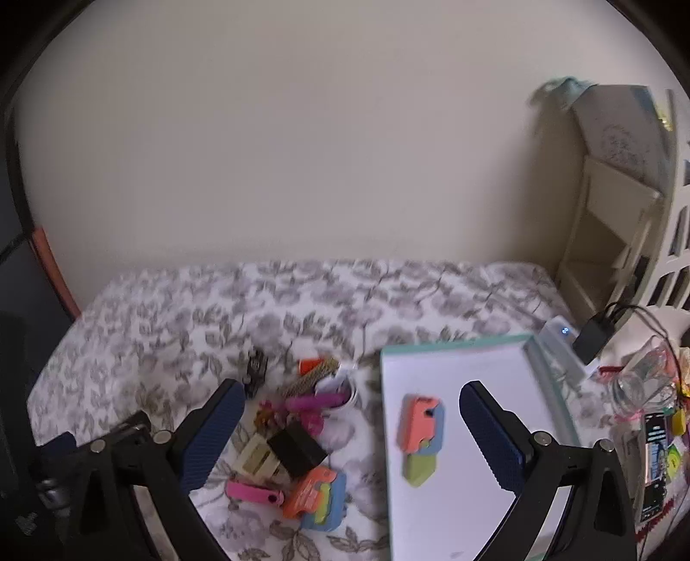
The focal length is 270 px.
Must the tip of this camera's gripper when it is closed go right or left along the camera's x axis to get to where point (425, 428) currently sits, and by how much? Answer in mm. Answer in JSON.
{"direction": "right", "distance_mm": 79}

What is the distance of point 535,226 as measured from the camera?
456 millimetres

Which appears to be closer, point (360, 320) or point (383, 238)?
point (360, 320)

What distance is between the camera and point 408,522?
190mm

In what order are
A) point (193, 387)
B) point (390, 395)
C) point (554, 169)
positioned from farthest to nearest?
point (554, 169) → point (193, 387) → point (390, 395)

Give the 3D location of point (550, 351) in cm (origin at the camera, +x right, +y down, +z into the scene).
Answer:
(31.0, 7.3, 32.1)

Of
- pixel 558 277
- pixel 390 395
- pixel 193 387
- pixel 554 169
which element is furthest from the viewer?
pixel 558 277

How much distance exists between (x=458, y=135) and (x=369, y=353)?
407 millimetres

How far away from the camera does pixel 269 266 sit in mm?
555

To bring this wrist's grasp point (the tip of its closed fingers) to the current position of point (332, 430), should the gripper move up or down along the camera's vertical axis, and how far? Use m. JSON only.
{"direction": "down", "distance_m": 0.109}

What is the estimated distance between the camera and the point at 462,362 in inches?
13.03

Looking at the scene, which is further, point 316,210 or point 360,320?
point 316,210

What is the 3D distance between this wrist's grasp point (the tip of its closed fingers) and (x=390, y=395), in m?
0.20

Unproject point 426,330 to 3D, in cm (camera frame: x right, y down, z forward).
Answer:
(11.4, 3.9, 38.4)

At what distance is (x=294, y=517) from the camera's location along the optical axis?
19.2 cm

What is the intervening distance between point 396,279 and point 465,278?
134 millimetres

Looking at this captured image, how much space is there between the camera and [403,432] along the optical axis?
269 mm

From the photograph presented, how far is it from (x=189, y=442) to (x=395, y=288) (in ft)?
1.40

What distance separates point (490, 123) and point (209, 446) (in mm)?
560

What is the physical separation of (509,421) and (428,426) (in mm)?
204

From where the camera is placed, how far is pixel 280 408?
27.6 centimetres

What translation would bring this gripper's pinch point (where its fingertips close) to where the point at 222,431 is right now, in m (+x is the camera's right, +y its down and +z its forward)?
(-0.050, 0.012, -0.045)

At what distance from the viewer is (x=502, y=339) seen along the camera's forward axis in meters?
0.32

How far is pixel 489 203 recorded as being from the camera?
44.9cm

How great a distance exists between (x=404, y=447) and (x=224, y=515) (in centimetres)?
21.7

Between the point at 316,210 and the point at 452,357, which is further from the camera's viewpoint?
the point at 316,210

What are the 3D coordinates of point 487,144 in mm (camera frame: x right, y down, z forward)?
(253, -295, 377)
